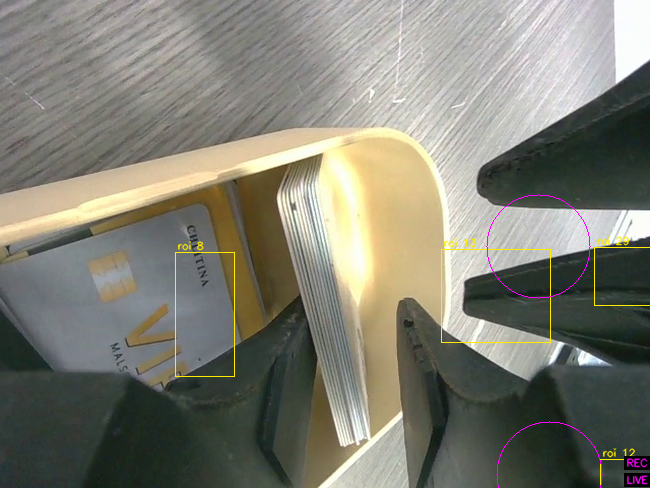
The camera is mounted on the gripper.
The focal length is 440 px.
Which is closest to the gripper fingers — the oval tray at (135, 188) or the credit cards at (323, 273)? the credit cards
